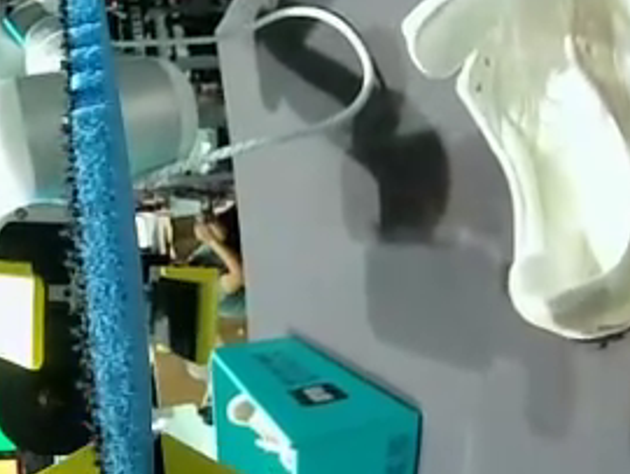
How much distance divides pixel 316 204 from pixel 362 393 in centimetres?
26.0

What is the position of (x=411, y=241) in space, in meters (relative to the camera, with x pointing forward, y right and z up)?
(0.478, 0.096, -0.004)

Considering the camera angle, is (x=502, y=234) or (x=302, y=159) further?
(x=302, y=159)

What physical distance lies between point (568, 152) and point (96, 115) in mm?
239

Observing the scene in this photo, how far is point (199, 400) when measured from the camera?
118.39 inches

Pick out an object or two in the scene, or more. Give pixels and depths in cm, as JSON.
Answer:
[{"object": "insole", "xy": [99, 215], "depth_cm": 6.4}]

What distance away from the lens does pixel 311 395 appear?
540 mm

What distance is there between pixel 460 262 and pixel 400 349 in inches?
5.47

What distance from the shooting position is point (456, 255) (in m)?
0.418

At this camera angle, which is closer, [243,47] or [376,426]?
[376,426]

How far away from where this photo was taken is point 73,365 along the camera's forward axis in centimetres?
19.1

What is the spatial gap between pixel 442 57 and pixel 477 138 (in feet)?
0.621

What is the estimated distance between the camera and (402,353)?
19.88 inches

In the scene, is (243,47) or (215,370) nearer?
(215,370)

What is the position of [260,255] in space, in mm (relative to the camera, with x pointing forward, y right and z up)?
(924, -103, -35)

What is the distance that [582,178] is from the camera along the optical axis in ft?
0.720

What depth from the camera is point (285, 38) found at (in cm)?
68.1

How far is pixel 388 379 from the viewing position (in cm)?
53.4
